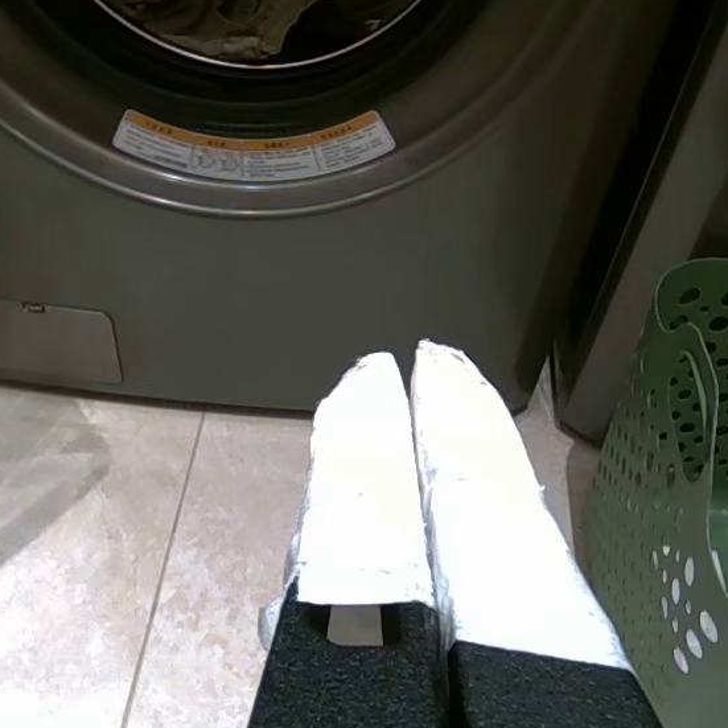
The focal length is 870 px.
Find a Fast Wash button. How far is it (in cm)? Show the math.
Position in the image: (336, 148)
Edge pixels: (114, 145), (394, 147)
Span in pixels = √((394 - 114)² + (147 - 145)²) = 280 px
True span ≈ 23.5 cm
Distance from the camera = focal length · true span / span in pixels = 870 · 23.5 / 280 = 73.0 cm
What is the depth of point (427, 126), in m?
0.696
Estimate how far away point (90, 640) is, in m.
0.808
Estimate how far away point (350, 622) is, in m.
0.083
